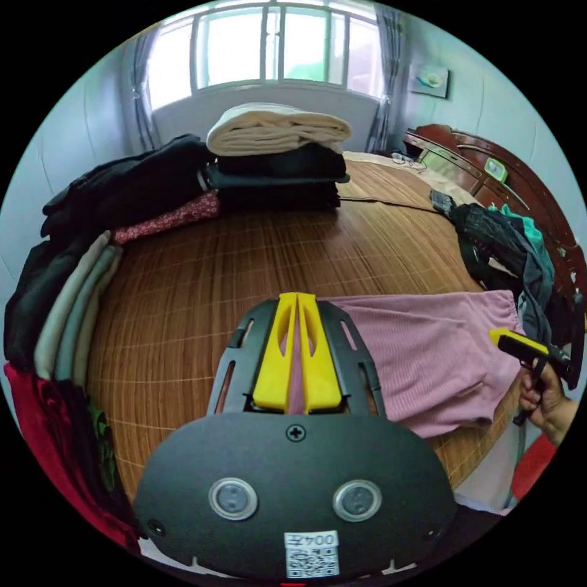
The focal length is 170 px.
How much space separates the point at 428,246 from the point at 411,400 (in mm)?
519

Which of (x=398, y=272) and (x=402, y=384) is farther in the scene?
(x=398, y=272)

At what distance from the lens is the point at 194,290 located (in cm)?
34.1

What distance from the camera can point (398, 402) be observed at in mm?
206

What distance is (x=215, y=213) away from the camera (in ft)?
1.47

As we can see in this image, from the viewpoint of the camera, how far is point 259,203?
1.580ft

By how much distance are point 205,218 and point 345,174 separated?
17.42 inches

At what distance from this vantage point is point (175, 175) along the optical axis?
31.9cm

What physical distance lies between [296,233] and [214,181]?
0.28 meters

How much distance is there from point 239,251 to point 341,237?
27.7 centimetres

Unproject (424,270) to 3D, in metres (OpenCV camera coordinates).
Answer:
(0.369, -0.083, 0.408)

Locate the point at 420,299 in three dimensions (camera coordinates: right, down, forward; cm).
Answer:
(28.0, 0.0, 32.7)

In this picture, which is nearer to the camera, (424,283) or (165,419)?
(165,419)

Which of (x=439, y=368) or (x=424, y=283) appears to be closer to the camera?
(x=439, y=368)

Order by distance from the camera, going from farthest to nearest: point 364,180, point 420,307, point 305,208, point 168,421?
point 364,180
point 305,208
point 420,307
point 168,421

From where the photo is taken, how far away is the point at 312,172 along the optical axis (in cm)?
40.6

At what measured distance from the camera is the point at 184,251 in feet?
1.34

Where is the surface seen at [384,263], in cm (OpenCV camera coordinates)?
(23.4, -9.4, 41.0)

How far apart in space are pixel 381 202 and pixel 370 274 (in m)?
0.47

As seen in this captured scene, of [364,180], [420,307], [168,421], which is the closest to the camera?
[168,421]

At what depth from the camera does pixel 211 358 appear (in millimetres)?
266

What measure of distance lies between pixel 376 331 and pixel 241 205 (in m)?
0.51

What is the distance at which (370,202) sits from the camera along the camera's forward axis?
23.63 inches
